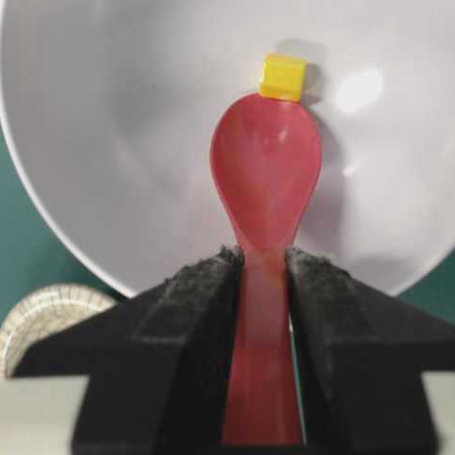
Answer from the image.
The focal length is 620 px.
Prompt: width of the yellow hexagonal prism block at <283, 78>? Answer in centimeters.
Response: approx. 1.4 centimeters

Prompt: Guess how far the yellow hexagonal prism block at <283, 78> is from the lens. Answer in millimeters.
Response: approx. 209 millimeters

